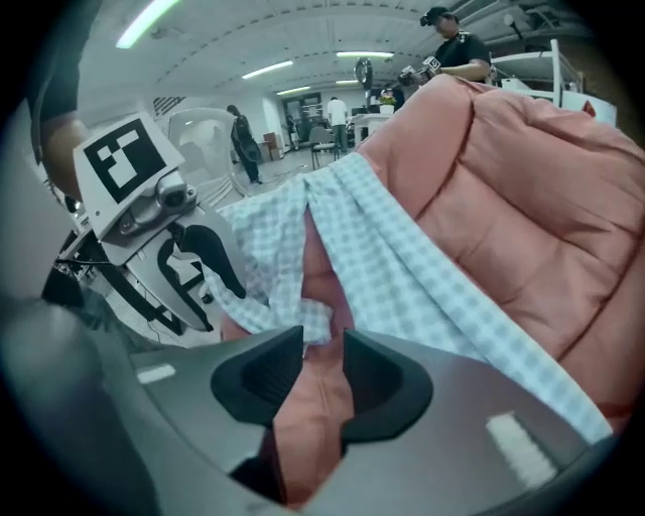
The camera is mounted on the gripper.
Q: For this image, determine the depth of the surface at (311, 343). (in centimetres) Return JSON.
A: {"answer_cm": 24.5}
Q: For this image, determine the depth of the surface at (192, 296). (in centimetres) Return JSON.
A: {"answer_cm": 84.8}
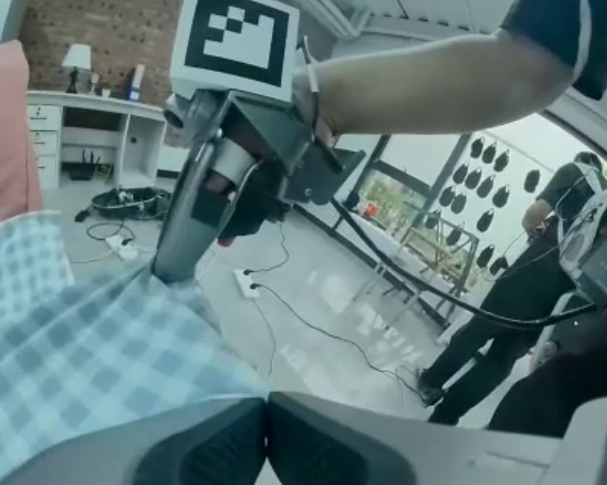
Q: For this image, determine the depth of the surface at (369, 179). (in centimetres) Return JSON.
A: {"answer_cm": 304.9}
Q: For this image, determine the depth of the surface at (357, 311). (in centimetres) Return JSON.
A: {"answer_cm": 170.8}
